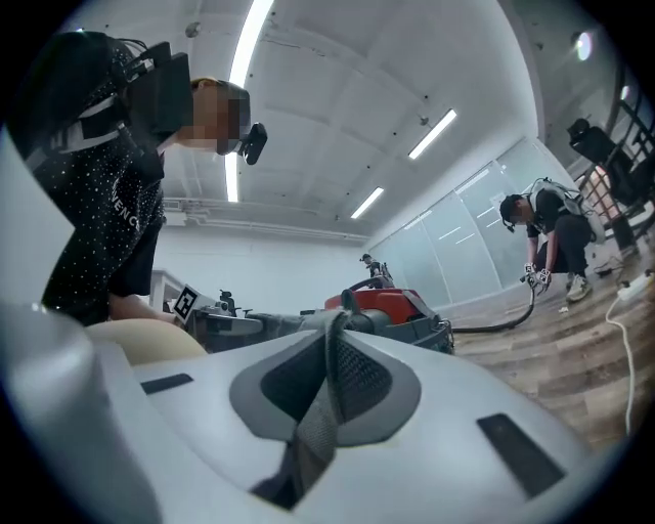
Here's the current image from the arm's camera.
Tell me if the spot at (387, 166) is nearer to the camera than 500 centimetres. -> Yes
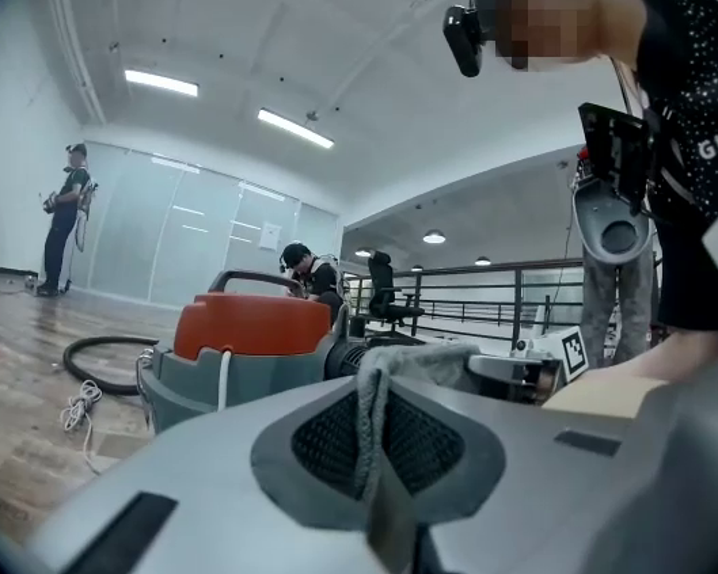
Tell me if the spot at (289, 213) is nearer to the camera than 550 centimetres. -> Yes
